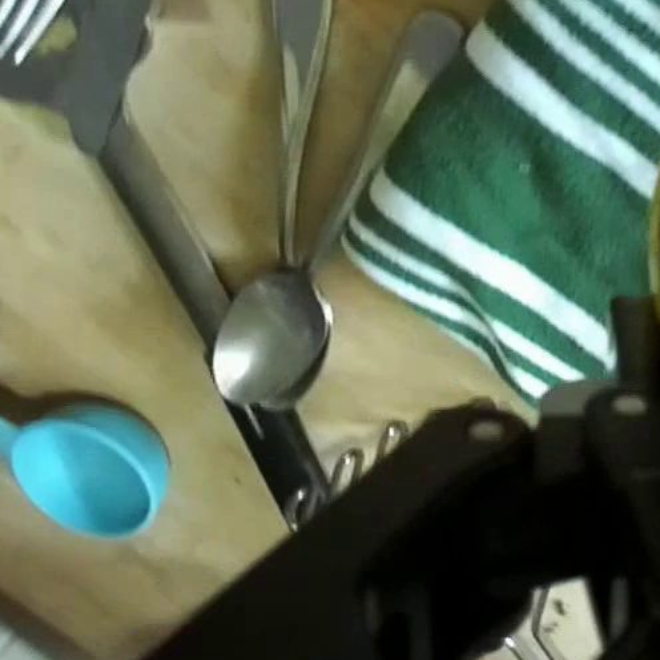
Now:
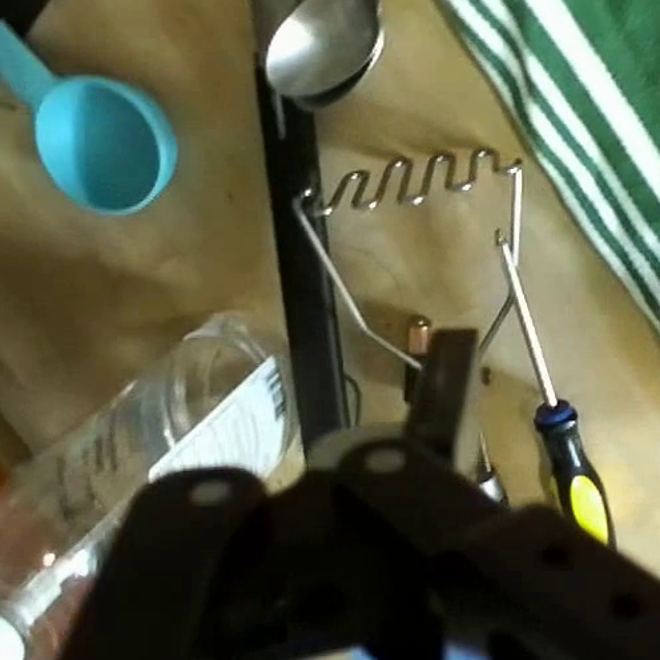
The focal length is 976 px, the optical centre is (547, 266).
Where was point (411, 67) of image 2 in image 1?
[378, 335]
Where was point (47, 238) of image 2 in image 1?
[81, 543]
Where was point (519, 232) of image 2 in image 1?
hidden
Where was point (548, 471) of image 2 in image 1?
out of view
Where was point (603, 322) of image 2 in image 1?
out of view
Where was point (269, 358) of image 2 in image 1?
hidden
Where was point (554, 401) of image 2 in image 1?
hidden
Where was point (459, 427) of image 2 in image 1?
on the gripper
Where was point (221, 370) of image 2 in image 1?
out of view
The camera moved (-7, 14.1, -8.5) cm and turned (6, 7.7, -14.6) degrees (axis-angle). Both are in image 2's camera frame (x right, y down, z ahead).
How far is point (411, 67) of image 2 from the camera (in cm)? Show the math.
In image 1: (378, 335)
Lens distortion: small
Without the rotation = (378, 335) rotated by (-6, -7.7, 14.6) degrees = (211, 378)
Shift in y = 378 - 67 = 311 px
Pixels from centre = 378 - 266 = 112 px
Depth = (focal length * move down - pixels from centre * move ahead) / shift = (976 * 14.1 - 112 * (-8.5)) / 311 = (13761.6 - (-952)) / 311 = 14713.6 / 311 = 47.3 cm
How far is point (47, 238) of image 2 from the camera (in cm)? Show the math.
In image 1: (81, 543)
Lens distortion: small
Without the rotation = (81, 543) rotated by (-6, -7.7, 14.6) degrees = (-187, 524)
Shift in y = 524 - 238 = 286 px
Pixels from centre = 524 - 266 = 258 px
Depth = (focal length * move down - pixels from centre * move ahead) / shift = (976 * 14.1 - 258 * (-8.5)) / 286 = (13761.6 - (-2193)) / 286 = 15954.6 / 286 = 55.8 cm
